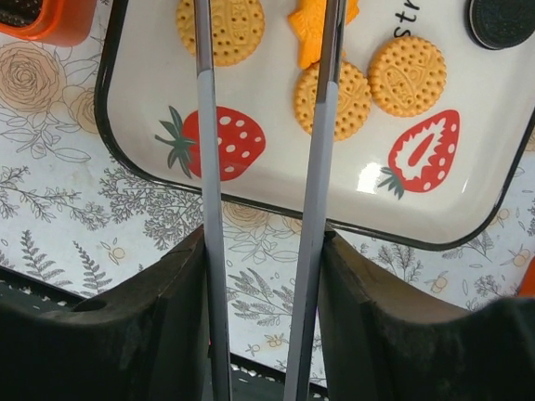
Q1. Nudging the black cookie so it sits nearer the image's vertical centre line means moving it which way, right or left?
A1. left

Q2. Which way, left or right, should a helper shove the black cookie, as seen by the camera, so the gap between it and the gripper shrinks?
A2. left

